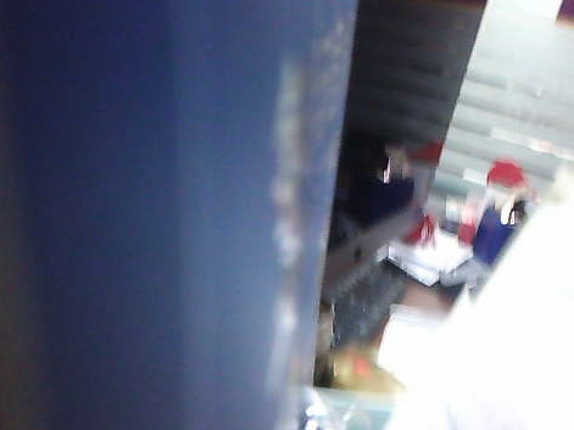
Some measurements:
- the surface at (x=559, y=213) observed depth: 231 millimeters
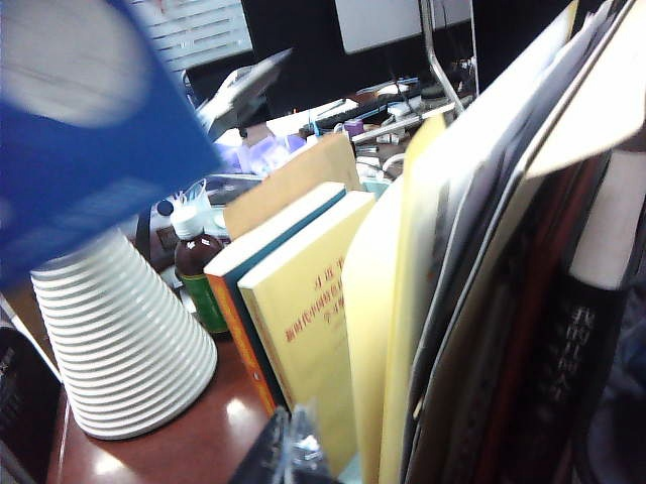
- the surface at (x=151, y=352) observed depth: 475 millimeters
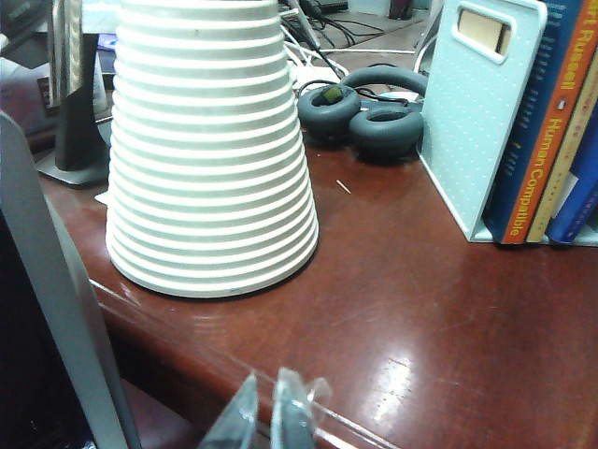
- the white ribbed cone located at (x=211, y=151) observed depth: 263 millimeters
